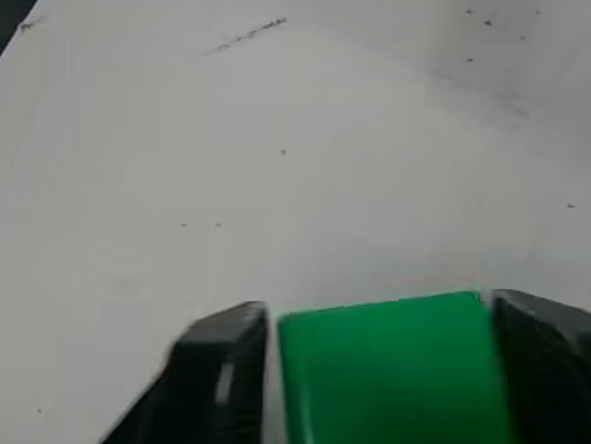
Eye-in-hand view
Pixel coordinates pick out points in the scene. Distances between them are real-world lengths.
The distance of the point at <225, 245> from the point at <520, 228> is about 54 mm.
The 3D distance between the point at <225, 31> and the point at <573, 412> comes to 103 mm.
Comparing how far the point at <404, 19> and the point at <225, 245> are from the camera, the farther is the point at <404, 19>.
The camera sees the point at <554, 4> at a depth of 144 mm.
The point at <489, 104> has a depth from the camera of 133 mm.
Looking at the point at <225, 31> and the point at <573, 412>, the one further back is the point at <225, 31>.
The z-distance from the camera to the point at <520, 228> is 122 mm.
